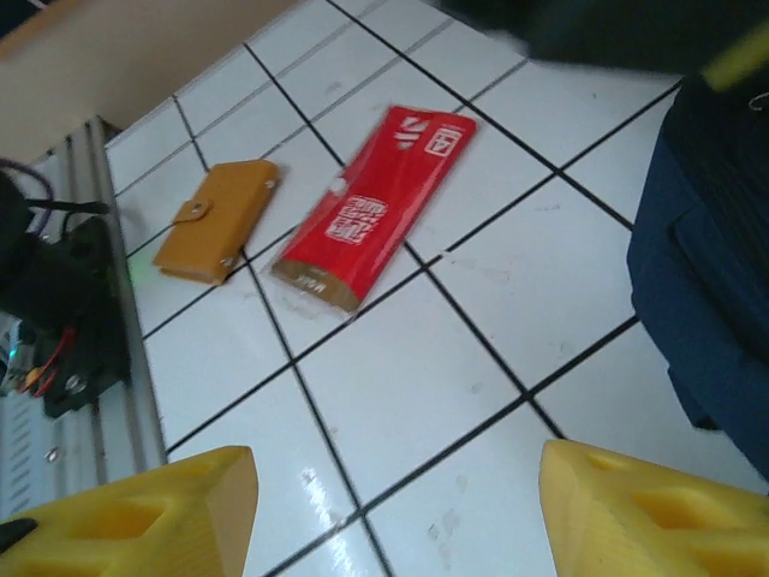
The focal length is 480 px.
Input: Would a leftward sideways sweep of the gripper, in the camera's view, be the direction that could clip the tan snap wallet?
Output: Yes.
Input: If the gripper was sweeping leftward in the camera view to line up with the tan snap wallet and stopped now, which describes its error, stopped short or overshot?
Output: Stopped short.
